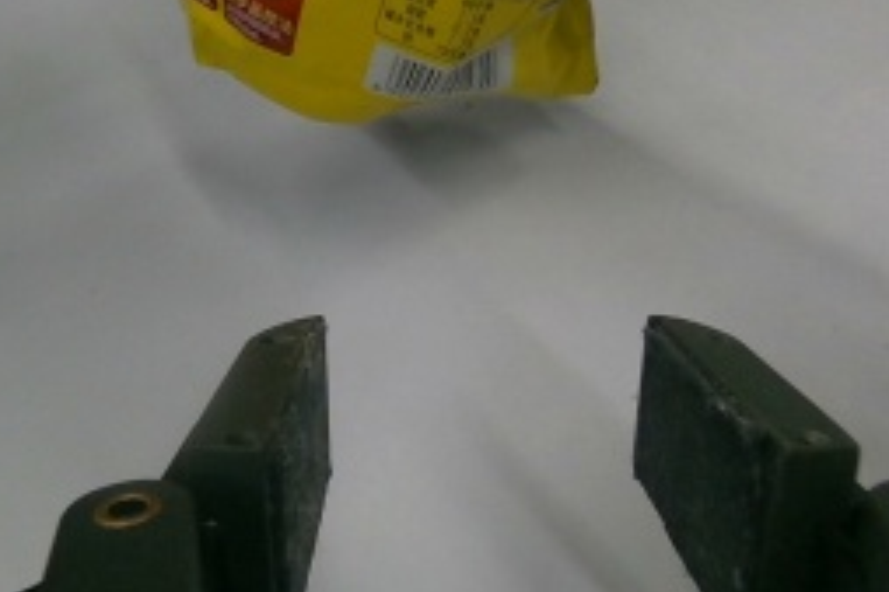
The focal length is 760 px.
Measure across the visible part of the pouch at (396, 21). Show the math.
Actual size ≈ 9.7 cm
Edge pixels: (190, 21), (593, 21)
Apparent size = 593 - 190 = 403 px
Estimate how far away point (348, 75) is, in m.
0.162
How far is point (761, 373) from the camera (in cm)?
8.3
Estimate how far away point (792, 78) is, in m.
0.195
